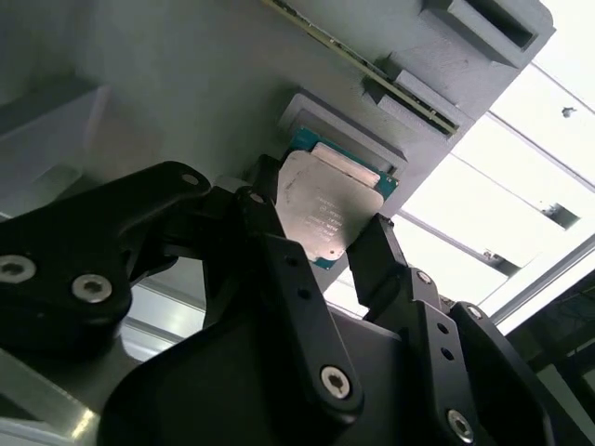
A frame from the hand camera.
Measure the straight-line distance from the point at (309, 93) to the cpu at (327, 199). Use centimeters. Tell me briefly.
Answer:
The 3D distance between the point at (309, 93) and the cpu at (327, 199) comes to 4.5cm.
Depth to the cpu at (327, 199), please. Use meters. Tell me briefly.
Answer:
The camera is separated from the cpu at (327, 199) by 0.147m.
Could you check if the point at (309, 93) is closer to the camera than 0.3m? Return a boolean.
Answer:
true
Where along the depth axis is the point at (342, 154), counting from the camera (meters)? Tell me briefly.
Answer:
Looking through the camera, the point at (342, 154) is about 0.141m away.
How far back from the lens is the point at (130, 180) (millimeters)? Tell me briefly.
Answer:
The point at (130, 180) lies at roughly 94mm from the camera.
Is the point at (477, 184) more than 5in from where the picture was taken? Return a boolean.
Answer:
true
